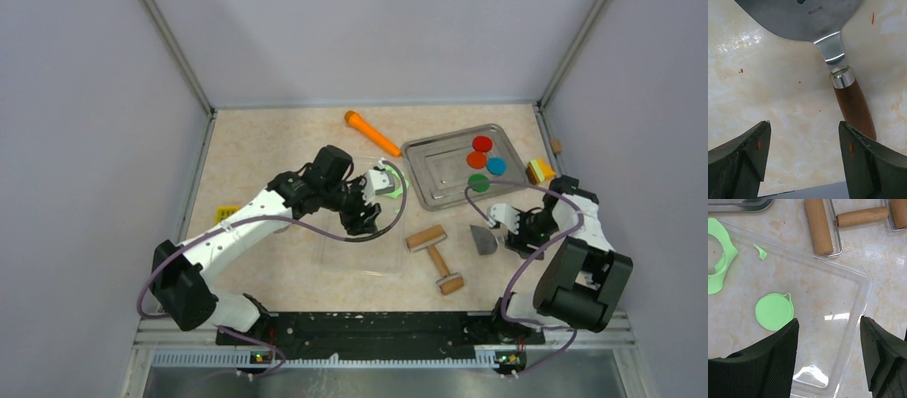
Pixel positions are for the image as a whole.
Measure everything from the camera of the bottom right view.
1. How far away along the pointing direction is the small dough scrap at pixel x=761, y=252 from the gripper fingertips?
about 178 millimetres
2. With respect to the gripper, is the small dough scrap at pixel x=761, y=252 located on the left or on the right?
left
